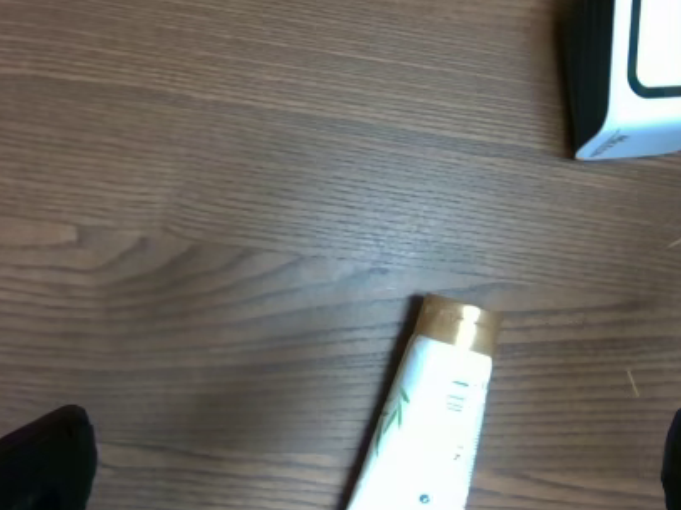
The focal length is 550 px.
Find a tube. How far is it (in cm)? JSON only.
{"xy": [412, 487], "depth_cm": 30.0}
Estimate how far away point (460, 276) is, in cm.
35.5
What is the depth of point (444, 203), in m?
0.358
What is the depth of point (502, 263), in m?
0.360
